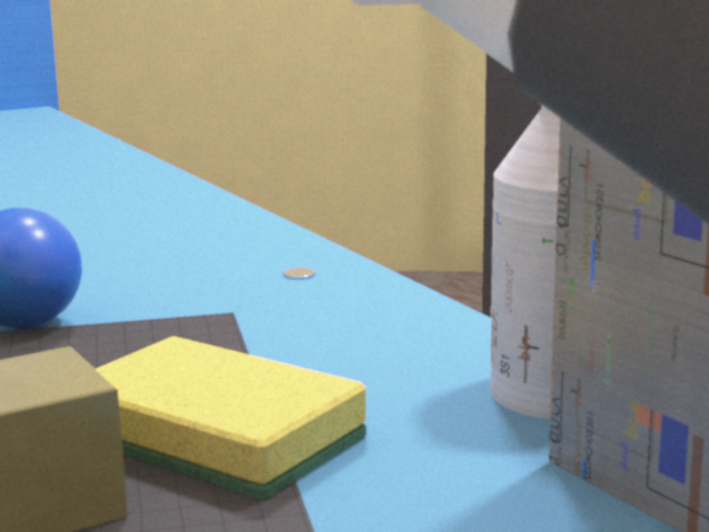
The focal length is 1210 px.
Q: If you measured straight from the block seen at [34, 443] to the coin seen at [299, 273] with a ruler, what would you get? Answer in millimetres. Number only.
A: 339
Q: If you measured straight from the ball seen at [20, 267] to the spot at [653, 174] with a ruler, what would you get? Answer in millimetres. Number only.
A: 456
Q: If you measured straight from the spot at [528, 383] to the sponge seen at [232, 415] with a ruler, what would you get? Answer in millimetres. Number only.
A: 138
Q: If you measured straight from the spot at [207, 458] to the spot at [260, 440] with a ruler, what would you get? Answer in millimetres. Number only.
A: 29
Q: If you measured straight from the spot at [338, 520] to the spot at [581, 406] with a ruler, what would you get? Answer in millimetres. Number only.
A: 106
Q: Which has the larger distance to the camera, the block seen at [34, 443] or the coin seen at [299, 273]?
A: coin
